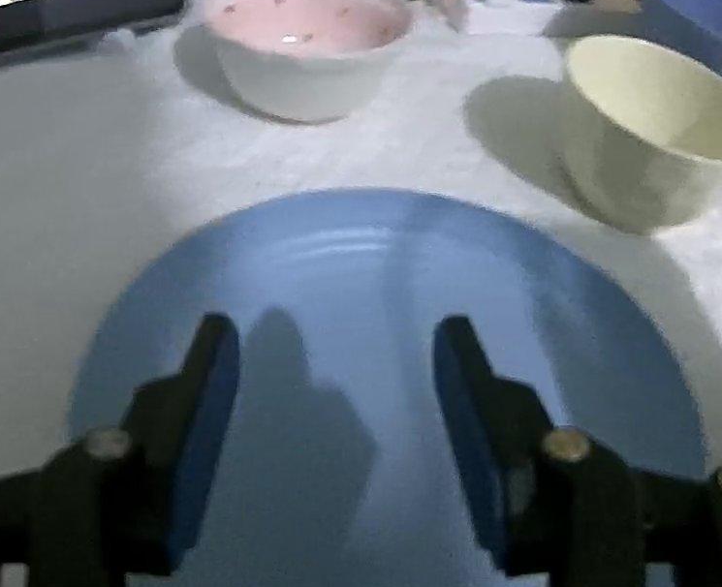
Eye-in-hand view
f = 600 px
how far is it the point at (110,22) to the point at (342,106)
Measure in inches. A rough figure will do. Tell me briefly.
7 inches or so.
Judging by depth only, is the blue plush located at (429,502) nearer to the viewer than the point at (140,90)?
I'd need a view that shows the blue plush, and this one doesn't.
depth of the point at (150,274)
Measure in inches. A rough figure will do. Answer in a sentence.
It's about 8 inches away.
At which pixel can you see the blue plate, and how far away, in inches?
(384,296), 9 inches
